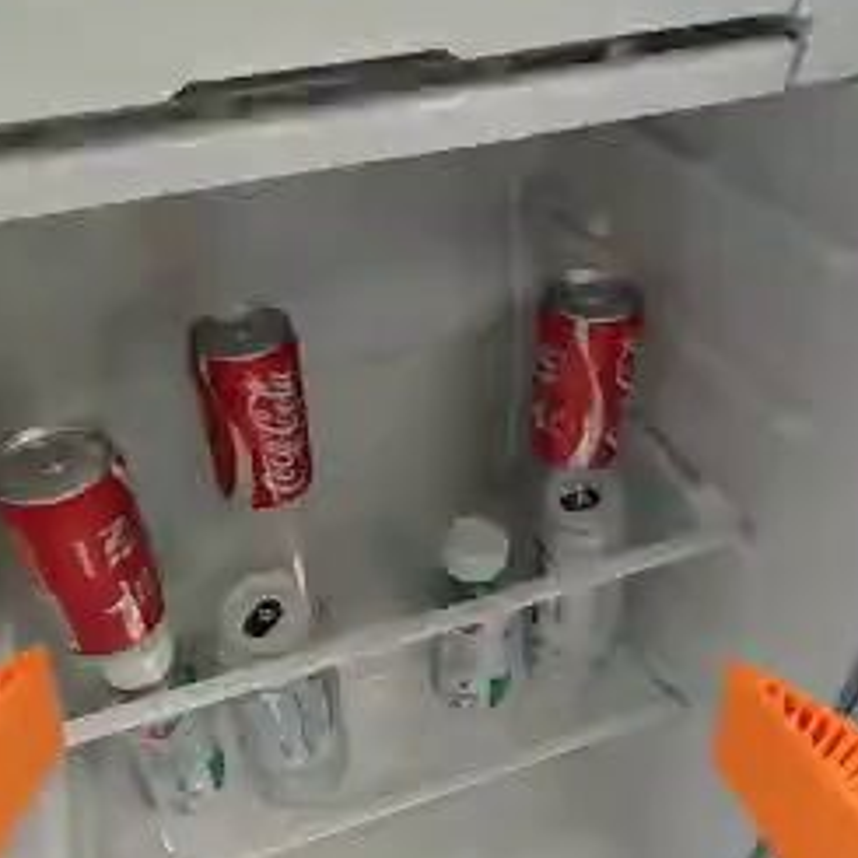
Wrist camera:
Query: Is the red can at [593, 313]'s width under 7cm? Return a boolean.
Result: True
